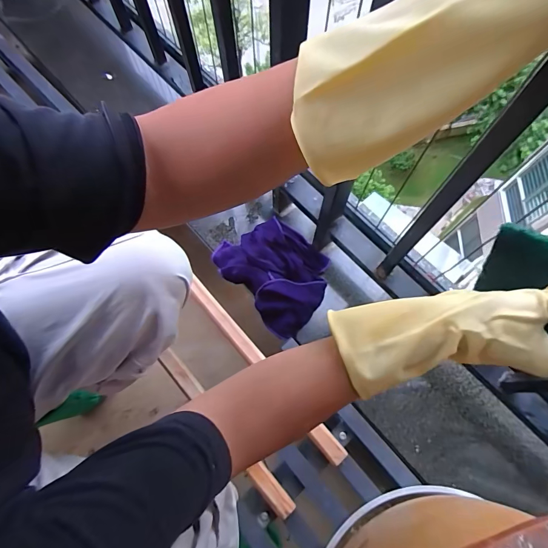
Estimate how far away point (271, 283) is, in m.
0.620
